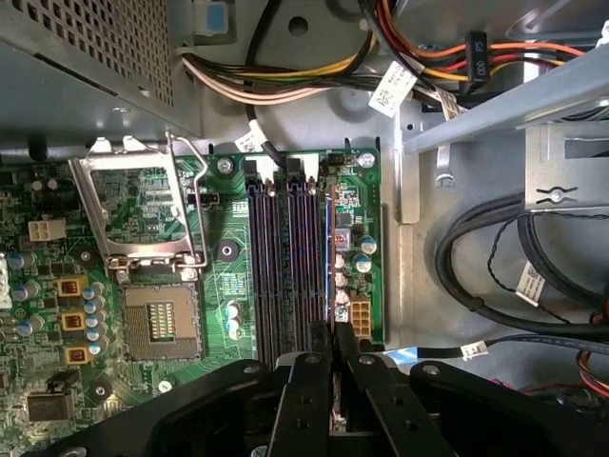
| distance from the surface at (44, 277) to the surface at (373, 58) | 8.1 inches |
| the surface at (304, 378)/the surface at (269, 20) closer to camera | the surface at (304, 378) |
| viewer distance to the surface at (373, 58) | 7.4 inches |
| the surface at (71, 410) distance to camera | 8.1 inches |
| Euclidean the surface at (484, 75)–the surface at (71, 410) | 10.6 inches |
| the surface at (44, 277) depth value | 7.8 inches |
